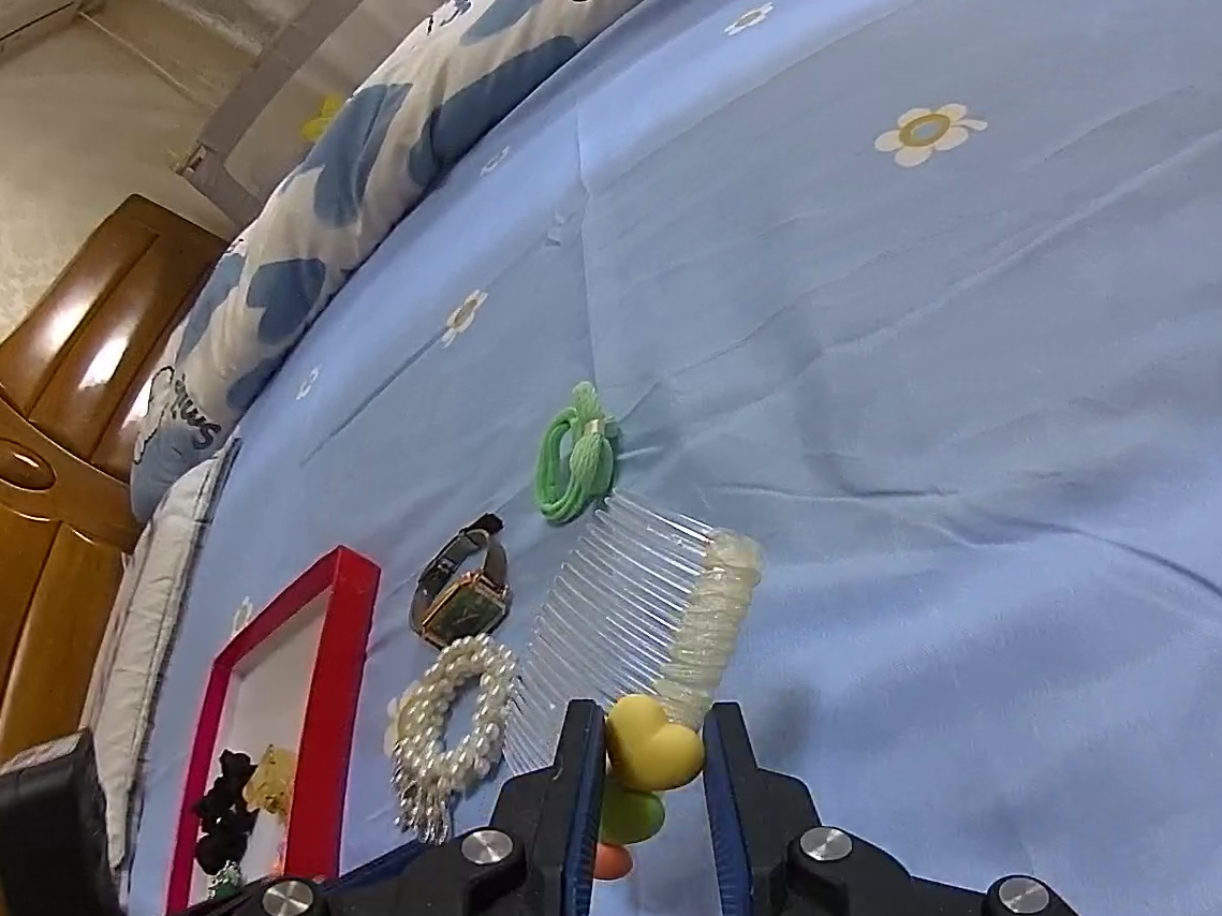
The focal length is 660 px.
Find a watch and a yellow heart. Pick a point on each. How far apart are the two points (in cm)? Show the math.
Watch: pixel (469, 605), depth ≈ 25.4 cm
Yellow heart: pixel (653, 754), depth ≈ 11.9 cm
Difference in the image plane ≈ 7.3 cm
Depth difference = 25.4 − 11.9 = 13.5 cm
Straight-line distance = √(difference in the image plane² + depth difference²) = √(7.3² + 13.5²) = 15.3 cm
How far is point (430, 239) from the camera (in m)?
0.617
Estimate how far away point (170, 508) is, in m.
0.750
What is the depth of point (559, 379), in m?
0.310
